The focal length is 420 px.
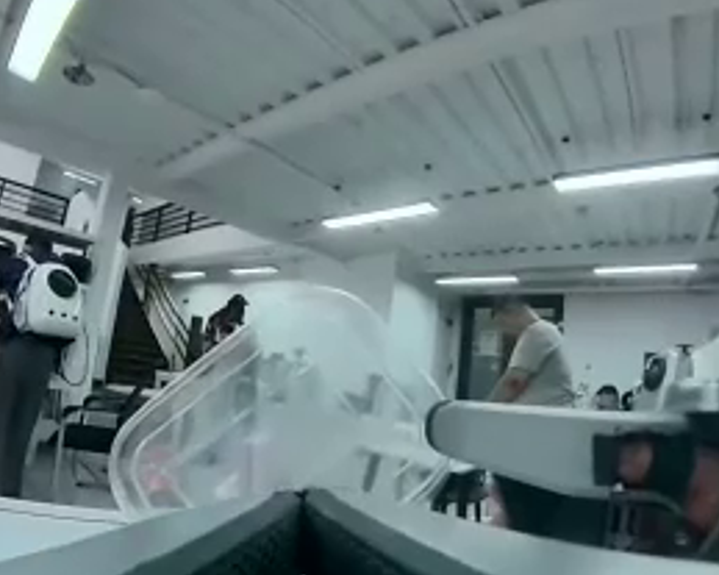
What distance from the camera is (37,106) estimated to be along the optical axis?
2.81 metres

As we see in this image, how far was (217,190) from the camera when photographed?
449.1cm

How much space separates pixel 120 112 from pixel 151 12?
1299 mm

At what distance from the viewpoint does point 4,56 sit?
6.795 feet

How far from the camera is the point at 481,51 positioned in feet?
6.78

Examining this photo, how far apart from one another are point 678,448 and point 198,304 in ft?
19.95

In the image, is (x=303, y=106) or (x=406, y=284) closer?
(x=303, y=106)

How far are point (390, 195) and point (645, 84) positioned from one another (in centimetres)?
256.3

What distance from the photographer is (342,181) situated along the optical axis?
13.449ft

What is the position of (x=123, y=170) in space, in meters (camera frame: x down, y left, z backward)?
(-1.204, 2.352, -3.731)

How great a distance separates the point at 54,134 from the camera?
3.17m

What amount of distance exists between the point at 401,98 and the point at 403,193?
4.946 feet

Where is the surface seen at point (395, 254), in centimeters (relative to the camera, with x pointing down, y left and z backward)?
(-39.4, -42.8, -493.5)

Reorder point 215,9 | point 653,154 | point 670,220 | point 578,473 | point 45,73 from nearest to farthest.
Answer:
point 578,473, point 215,9, point 45,73, point 653,154, point 670,220

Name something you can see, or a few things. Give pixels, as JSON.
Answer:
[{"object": "container", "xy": [248, 387]}]

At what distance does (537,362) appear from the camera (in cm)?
197.4

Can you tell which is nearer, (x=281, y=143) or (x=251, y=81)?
(x=251, y=81)

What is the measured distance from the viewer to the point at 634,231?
432.2 centimetres
